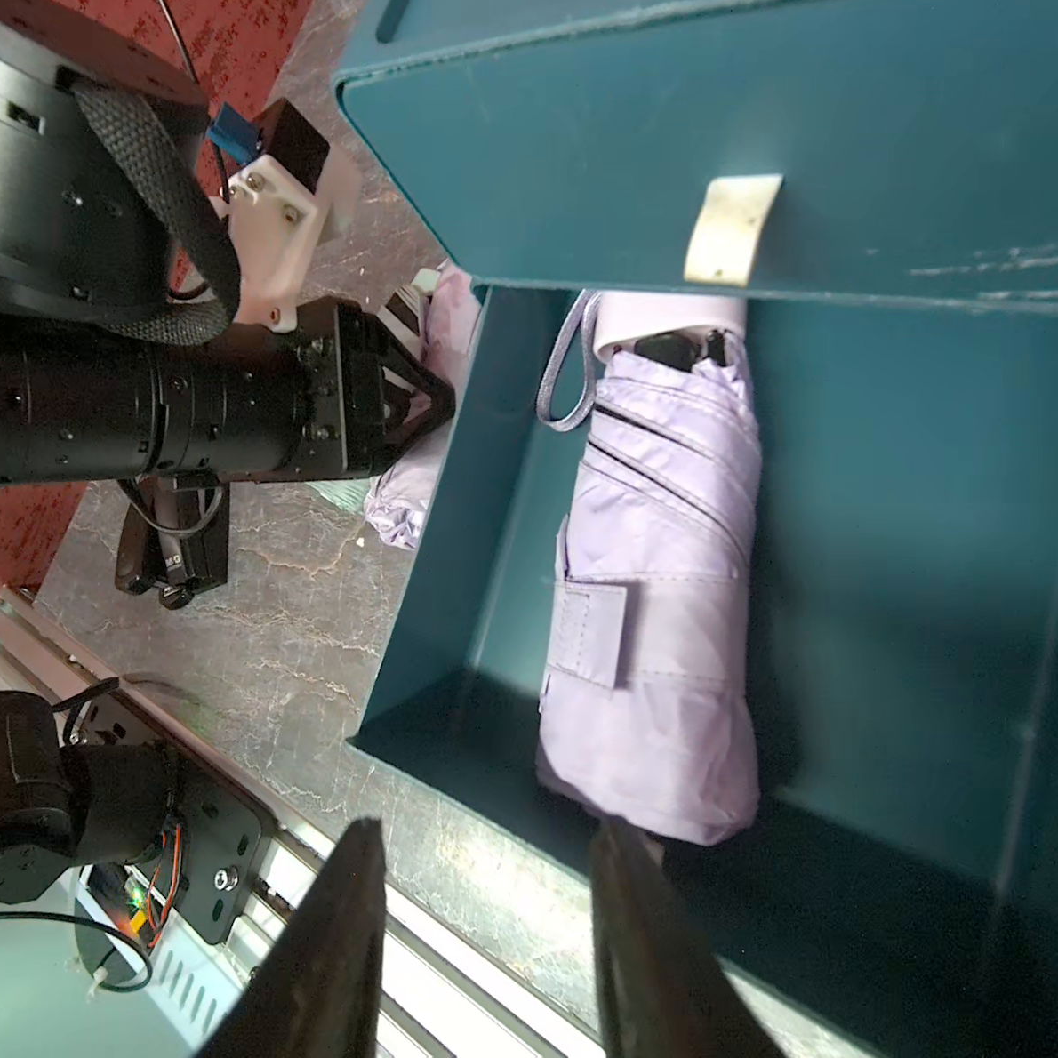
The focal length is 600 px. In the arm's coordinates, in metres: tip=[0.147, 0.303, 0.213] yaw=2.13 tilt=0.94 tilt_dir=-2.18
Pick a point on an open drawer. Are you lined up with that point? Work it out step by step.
Open drawer: at (1020, 544)
Spot straight below the gripper: (630, 818)
Offset right in the picture ≈ 0.111 m
Offset up in the picture ≈ 0.070 m
Picture right, in the arm's axes = (cos(yaw), sin(yaw)) = (cos(2.13), sin(2.13)) = (-0.531, 0.848)
Picture up, in the arm's axes = (-sin(yaw), cos(yaw)) = (-0.848, -0.531)
Move = offset right * picture right + offset up * picture up = 0.111 * (-0.531, 0.848) + 0.070 * (-0.848, -0.531) = (-0.118, 0.057) m
New position = tip + move = (0.147, 0.303) + (-0.118, 0.057) = (0.029, 0.360) m
Length of the move = sqrt((-0.118)^2 + 0.057^2) = 0.131 m
Lined up (within 0.02 m)? 0.131 >= 0.02, so no
